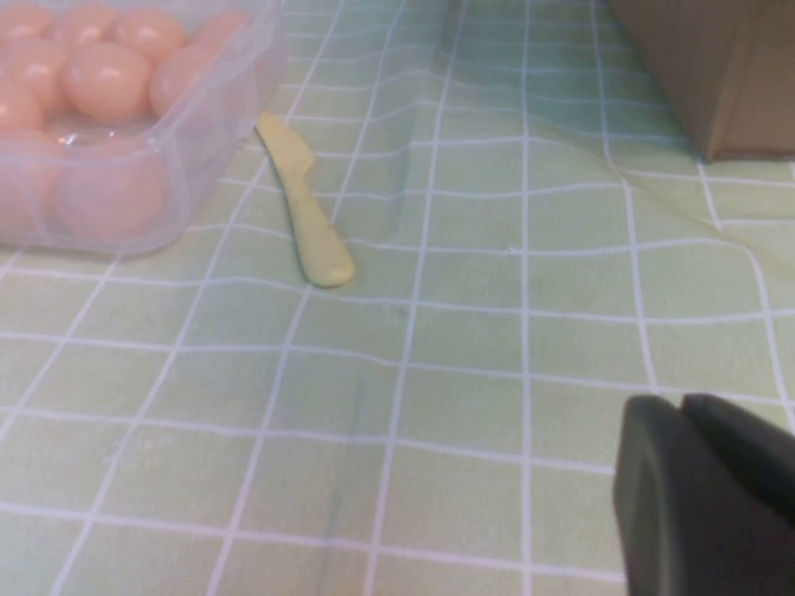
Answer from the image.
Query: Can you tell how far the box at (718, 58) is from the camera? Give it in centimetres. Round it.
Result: about 35 cm
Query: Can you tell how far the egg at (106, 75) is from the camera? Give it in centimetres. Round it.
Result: about 41 cm
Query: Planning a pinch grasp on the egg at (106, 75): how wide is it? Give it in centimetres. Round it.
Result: about 5 cm
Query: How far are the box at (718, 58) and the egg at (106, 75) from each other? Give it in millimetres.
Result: about 310 mm
